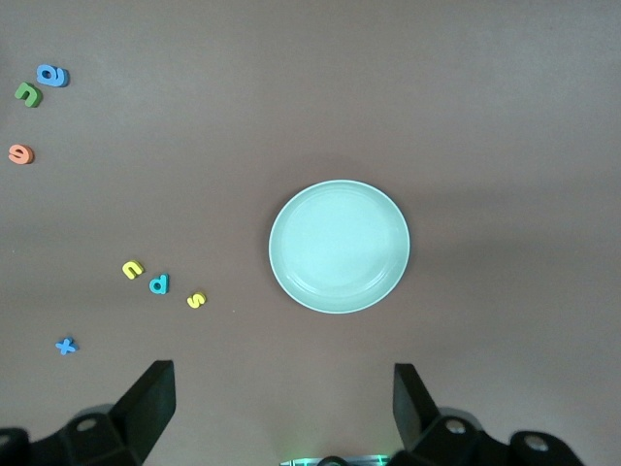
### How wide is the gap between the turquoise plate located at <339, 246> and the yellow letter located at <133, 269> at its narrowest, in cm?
19

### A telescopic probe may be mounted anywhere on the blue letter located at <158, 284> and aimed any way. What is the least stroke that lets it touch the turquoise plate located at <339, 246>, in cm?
16

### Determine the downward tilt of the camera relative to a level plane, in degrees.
74

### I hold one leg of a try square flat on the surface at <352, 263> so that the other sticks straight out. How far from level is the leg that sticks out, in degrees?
89

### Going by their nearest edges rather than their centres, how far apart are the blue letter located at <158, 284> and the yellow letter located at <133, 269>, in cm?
2

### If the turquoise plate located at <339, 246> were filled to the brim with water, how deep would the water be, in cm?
2

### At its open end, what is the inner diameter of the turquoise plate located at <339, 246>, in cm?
19

